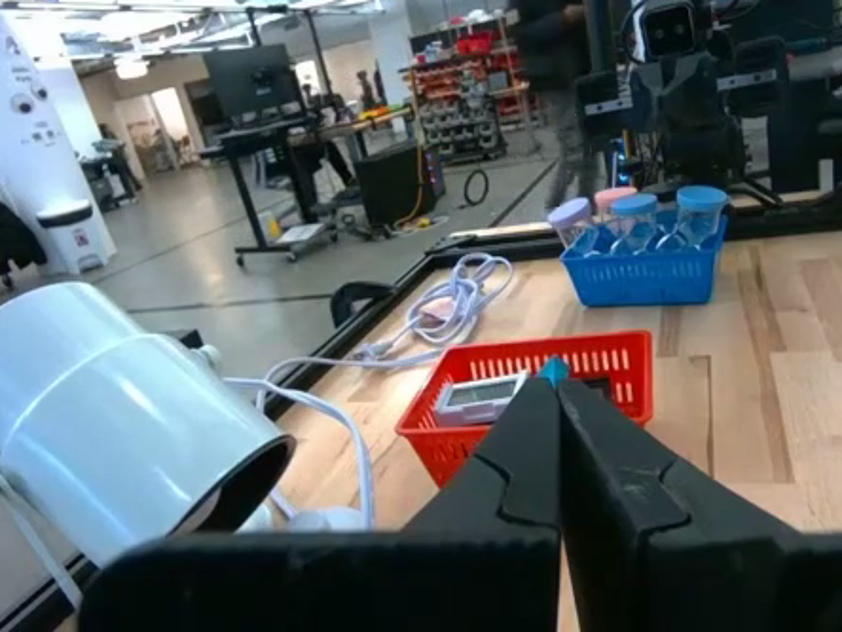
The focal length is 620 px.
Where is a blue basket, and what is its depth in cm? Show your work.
Location: (657, 278)
Opposite edges: (576, 294), (718, 259)
Apparent size = sqrt((718 - 576)^2 + (294 - 259)^2) = 146 px
Real size: about 14.1 cm
Distance from the camera = focal length * real size / apparent size = 620 * 14.1 / 146 = 59.9 cm
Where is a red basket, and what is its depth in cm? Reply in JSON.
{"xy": [609, 355], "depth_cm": 43.3}
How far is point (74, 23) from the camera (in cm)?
471.4
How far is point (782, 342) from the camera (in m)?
0.49
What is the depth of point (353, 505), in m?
0.40
